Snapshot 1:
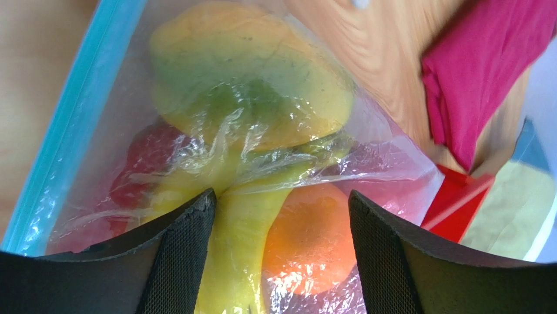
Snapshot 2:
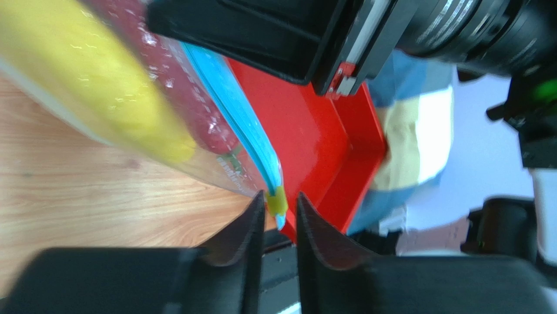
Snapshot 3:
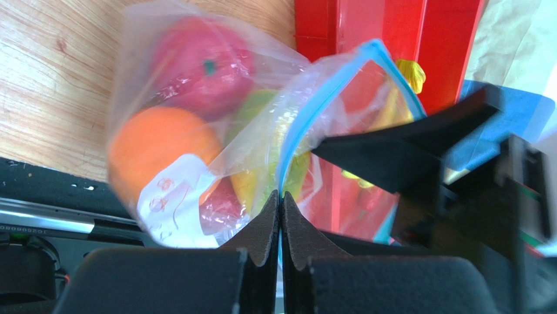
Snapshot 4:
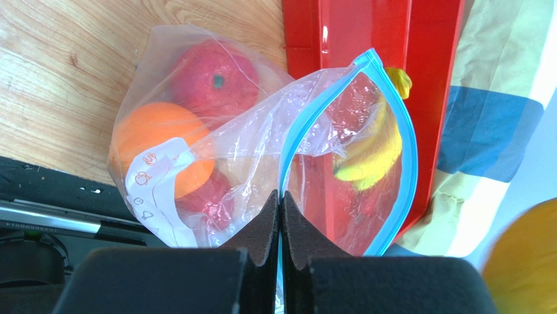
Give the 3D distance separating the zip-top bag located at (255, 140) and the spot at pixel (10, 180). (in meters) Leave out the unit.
0.223
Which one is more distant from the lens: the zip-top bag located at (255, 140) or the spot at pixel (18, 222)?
spot at pixel (18, 222)
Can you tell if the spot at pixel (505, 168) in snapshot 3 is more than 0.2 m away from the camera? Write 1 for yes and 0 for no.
0
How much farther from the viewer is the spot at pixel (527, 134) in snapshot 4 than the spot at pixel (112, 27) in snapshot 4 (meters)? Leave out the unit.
0.318
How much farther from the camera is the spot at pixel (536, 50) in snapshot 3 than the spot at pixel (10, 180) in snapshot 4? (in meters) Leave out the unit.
0.234
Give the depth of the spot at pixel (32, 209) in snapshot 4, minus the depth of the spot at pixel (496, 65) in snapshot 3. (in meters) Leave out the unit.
-0.251
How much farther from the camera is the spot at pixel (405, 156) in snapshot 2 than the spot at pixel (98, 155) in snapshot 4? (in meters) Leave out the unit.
0.334
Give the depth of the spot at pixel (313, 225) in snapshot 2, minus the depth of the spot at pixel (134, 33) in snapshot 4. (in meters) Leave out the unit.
-0.140
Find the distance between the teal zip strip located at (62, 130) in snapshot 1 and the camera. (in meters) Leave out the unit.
0.127
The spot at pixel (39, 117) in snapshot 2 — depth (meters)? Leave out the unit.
0.257
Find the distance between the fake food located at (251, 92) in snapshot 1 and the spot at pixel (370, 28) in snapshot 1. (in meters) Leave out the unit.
0.140
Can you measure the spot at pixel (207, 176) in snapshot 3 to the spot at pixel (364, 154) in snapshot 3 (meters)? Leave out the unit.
0.105
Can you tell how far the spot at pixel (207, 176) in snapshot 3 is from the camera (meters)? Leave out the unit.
0.174
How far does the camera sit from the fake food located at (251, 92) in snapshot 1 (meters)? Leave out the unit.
0.137
